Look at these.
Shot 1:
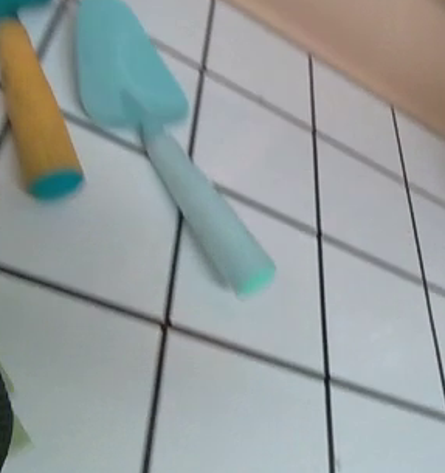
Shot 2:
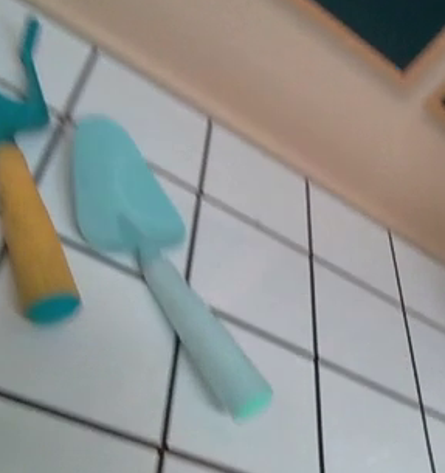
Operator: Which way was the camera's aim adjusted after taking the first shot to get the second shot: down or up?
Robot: Up
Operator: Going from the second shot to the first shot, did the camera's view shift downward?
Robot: Yes
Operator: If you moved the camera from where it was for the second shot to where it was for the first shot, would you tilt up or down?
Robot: Down
